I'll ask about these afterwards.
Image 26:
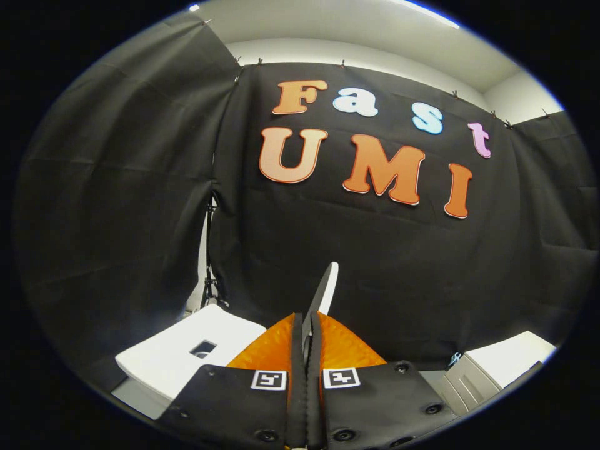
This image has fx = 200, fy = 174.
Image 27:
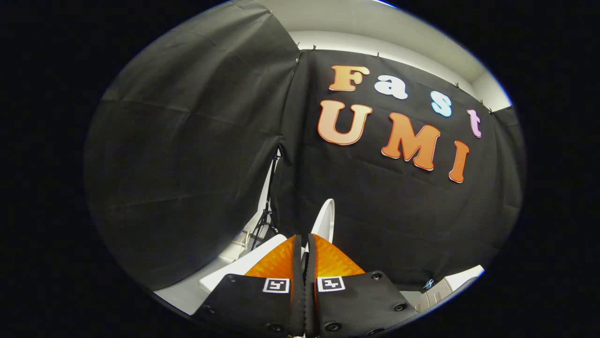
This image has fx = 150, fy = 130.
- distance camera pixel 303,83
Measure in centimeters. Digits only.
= 99.9
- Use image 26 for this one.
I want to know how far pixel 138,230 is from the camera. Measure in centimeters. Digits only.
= 68.2
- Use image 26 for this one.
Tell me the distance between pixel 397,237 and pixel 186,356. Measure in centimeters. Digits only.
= 95.4
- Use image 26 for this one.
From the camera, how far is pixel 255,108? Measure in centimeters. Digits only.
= 98.1
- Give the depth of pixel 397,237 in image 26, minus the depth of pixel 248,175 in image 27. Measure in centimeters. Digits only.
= -14.9
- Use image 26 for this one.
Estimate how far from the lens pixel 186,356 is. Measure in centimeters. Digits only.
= 30.1
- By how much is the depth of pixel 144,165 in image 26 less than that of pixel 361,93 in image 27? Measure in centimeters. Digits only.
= 23.1
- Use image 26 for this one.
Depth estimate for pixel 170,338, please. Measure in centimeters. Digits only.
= 33.8
